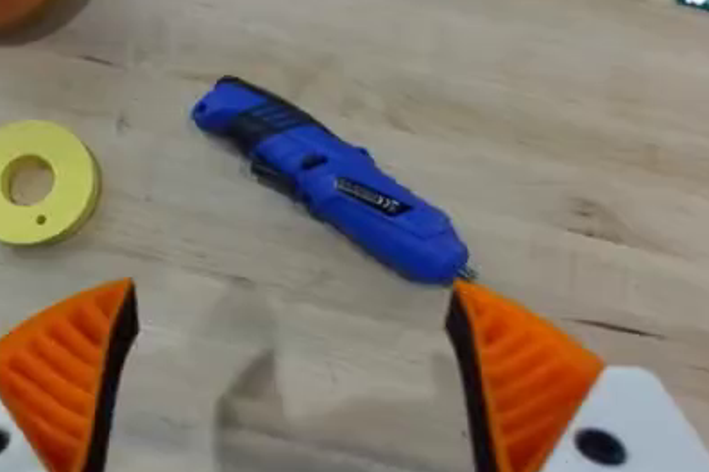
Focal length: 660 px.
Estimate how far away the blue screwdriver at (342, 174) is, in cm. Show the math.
Real size: about 5.4 cm
Edges: (313, 216), (361, 149)
Size in pixels = sqrt((361 - 313)^2 + (216 - 149)^2) = 82 px
Distance = focal length * real size / size in pixels = 660 * 5.4 / 82 = 43.5 cm
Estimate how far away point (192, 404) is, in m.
0.429
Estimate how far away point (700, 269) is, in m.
0.450
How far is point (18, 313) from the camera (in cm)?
43.9
